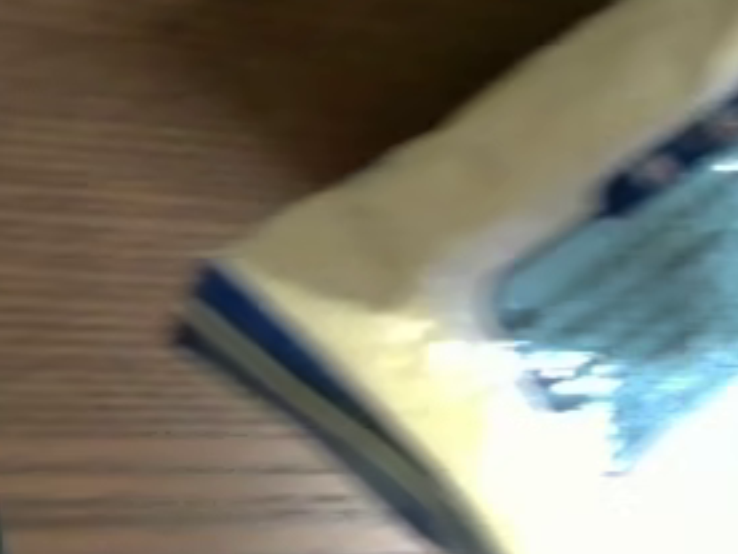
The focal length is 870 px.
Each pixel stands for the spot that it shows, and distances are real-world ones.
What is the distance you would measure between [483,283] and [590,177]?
17 millimetres

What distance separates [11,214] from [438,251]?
0.197ft

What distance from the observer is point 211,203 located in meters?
0.124

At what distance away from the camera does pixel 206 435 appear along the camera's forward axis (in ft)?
0.466

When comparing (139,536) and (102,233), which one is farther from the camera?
(139,536)

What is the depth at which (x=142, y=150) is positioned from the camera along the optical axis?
118 millimetres

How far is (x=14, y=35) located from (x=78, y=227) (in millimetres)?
27

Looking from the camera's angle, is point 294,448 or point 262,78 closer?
point 262,78

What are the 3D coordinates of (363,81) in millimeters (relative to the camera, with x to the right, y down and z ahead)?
(-1, -28, 120)

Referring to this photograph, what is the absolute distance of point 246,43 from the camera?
114 millimetres

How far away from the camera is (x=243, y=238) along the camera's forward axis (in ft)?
0.418

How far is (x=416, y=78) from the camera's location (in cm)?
12.2

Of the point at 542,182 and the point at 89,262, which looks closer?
the point at 542,182

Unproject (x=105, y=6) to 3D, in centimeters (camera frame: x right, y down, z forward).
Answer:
(-3.3, -3.4, 10.8)

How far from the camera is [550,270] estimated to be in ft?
0.322

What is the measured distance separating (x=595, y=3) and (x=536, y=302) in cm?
5.1

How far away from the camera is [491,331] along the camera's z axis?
3.88 inches

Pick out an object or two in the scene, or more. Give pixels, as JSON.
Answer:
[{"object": "yellow-and-white packet", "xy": [723, 254]}]
